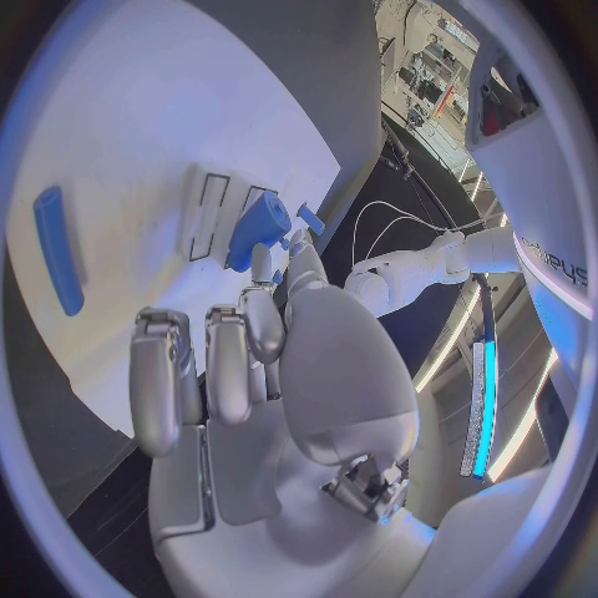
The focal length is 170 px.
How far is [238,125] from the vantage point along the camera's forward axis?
0.083m

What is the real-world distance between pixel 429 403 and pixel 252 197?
10.897 ft

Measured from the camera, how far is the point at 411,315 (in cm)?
87.5

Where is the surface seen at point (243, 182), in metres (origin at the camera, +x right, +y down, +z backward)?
(-0.035, -0.065, -0.104)

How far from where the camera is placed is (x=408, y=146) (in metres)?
0.866

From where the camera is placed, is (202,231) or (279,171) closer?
(202,231)

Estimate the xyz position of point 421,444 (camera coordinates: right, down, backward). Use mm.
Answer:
(1594, 1445, -1411)

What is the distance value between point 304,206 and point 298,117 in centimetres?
11.2

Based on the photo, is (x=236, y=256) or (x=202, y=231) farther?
(x=236, y=256)

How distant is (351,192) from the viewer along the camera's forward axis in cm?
48.9

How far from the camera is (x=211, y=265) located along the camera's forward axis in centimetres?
15.3

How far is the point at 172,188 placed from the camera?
75 millimetres

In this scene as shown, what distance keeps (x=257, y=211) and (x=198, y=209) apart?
4.1cm

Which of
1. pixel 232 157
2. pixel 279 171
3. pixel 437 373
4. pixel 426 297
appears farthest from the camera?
pixel 437 373

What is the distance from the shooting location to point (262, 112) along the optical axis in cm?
9.0

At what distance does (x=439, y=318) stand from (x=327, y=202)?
1.035 m

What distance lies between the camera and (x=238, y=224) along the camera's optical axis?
0.124 metres

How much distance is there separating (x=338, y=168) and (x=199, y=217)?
0.888ft

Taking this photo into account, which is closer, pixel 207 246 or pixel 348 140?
pixel 207 246

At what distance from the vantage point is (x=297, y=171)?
0.565ft

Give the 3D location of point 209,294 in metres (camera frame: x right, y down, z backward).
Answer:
(-0.095, -0.004, -0.179)

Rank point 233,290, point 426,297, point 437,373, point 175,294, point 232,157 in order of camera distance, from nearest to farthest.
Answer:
point 232,157 → point 175,294 → point 233,290 → point 426,297 → point 437,373

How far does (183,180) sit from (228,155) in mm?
34
